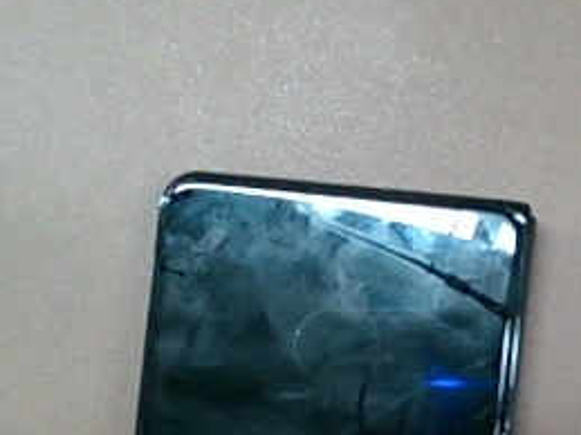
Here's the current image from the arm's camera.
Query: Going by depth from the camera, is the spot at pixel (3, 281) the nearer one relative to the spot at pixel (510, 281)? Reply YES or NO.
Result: NO
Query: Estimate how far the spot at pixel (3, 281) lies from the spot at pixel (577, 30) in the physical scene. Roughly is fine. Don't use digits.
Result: thirteen centimetres
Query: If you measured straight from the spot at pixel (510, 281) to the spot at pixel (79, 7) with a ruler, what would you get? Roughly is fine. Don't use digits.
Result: eleven centimetres
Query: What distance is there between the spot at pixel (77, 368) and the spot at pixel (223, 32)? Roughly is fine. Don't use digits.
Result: eight centimetres
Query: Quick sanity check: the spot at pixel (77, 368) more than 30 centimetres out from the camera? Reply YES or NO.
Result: NO
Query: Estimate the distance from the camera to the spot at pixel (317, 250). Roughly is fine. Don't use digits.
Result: seventeen centimetres
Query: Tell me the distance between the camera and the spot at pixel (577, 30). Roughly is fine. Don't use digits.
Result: seventeen centimetres
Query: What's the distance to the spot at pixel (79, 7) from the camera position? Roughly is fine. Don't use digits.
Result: nineteen centimetres
